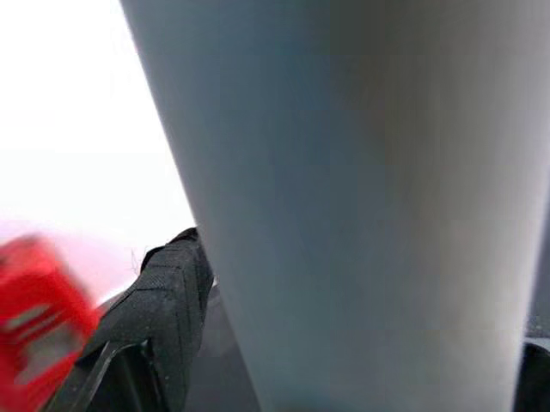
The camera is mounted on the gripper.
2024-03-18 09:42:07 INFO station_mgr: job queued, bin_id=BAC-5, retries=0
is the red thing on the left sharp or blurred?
It's blurred.
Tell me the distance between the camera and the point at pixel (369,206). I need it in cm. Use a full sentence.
The point at pixel (369,206) appears at a camera distance of 4.8 centimeters.
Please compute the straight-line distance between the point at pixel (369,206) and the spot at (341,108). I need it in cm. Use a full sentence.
Going straight from the point at pixel (369,206) to the spot at (341,108) covers 1.4 centimeters.
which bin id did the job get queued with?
The bin id is BAC-5.
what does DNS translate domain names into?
IP addresses
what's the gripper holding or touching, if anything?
A big smooth grey object sits between the black fingers, but I can't tell from this view whether they're actually gripping it.
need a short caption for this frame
A smooth grey tapered object fills most of a wrist-camera view, with a black gripper finger beside it.
